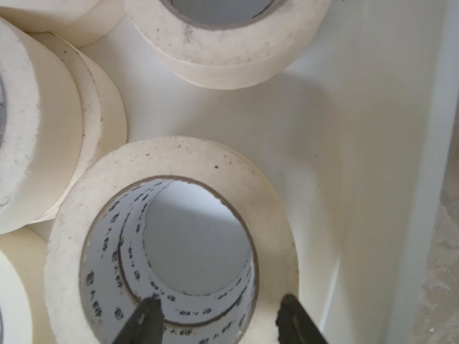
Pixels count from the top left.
The tape roll at <217, 266> — how far ahead of the fingertips along the approach axis (cm)? Digits only. 7.6
If the jaws kept going straight ahead, would they pass within 2.7 cm of the tape roll at <217, 266>? Return a boolean. False
